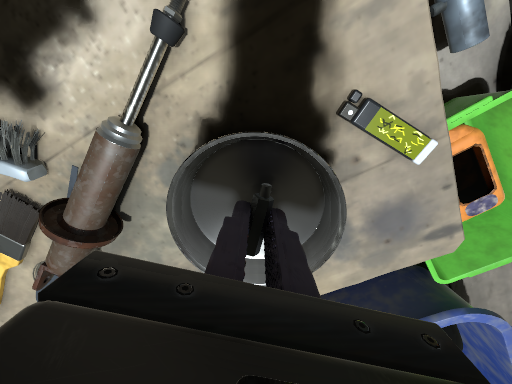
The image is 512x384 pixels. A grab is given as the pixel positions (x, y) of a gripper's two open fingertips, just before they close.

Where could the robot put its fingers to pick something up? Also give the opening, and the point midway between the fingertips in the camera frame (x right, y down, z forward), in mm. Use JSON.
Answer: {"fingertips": [[366, 150], [404, 101]], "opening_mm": 46, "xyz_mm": [108, -54, 200]}

